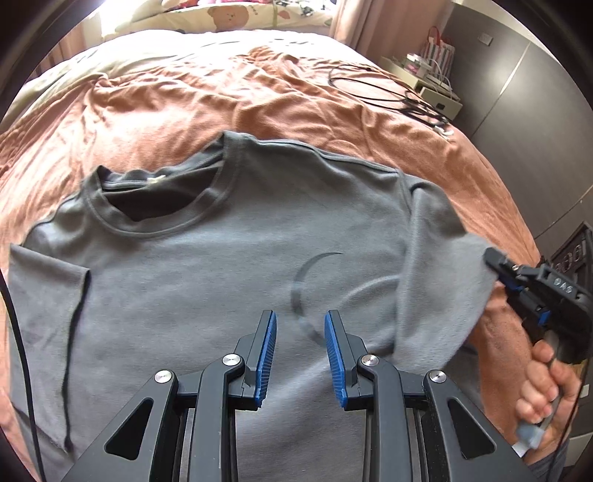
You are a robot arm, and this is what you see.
Under 55 cm from the camera, the rust-brown blanket @ 304,108? Answer in JSON.
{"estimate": true}
Would you say the spot at 245,200 or the low bedside table @ 430,88 is farther from the camera? Answer in JSON.
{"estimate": "low bedside table @ 430,88"}
Can you tell me which is farther away, the spot at 206,106 or the spot at 321,247? Answer in JSON.
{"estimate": "spot at 206,106"}
